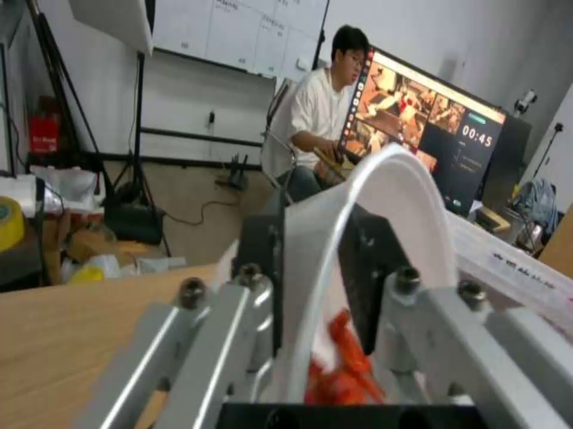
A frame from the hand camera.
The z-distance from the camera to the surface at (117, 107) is 237 cm.
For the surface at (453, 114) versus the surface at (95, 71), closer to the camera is the surface at (453, 114).
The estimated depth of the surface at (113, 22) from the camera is 130 cm.
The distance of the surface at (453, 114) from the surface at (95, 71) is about 243 cm.
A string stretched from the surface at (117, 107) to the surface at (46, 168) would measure 107 cm.
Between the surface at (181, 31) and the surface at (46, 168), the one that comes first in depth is the surface at (46, 168).
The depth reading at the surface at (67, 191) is 147 cm.
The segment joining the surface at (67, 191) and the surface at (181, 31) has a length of 131 cm.
